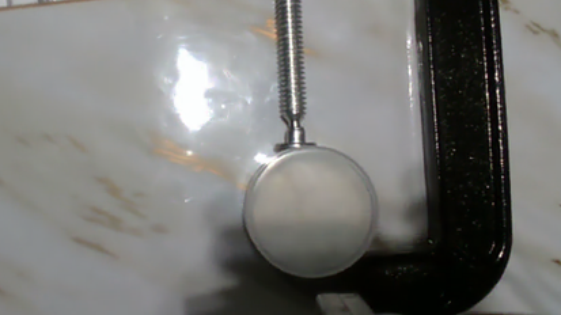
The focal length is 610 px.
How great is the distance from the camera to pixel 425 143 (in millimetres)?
383

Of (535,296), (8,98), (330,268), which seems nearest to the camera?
(330,268)

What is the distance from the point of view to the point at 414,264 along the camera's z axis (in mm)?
373

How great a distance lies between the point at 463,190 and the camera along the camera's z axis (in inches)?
14.74

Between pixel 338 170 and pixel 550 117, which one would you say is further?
pixel 550 117

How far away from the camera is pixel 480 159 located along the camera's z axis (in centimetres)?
37.5

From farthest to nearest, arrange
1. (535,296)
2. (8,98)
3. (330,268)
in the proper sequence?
(535,296)
(8,98)
(330,268)

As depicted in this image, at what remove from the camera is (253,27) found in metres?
0.378

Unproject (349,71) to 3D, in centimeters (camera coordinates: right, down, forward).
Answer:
(4.2, -5.3, 38.3)

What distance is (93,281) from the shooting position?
36.9 cm

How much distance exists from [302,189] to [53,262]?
169 millimetres

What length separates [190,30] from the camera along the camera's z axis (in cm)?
37.5

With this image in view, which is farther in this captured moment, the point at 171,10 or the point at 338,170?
the point at 171,10

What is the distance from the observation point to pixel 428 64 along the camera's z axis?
375mm

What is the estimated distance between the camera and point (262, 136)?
14.91 inches

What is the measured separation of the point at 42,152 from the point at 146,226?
77 mm

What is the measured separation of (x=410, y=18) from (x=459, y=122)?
0.233 ft

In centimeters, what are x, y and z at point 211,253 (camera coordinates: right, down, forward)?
(-4.3, 5.9, 37.6)

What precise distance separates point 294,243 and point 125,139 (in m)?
0.133

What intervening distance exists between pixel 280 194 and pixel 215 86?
102 millimetres

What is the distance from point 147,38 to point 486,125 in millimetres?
210

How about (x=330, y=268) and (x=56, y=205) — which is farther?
(x=56, y=205)

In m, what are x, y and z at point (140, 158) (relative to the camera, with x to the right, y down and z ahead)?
(-0.086, 0.000, 0.372)
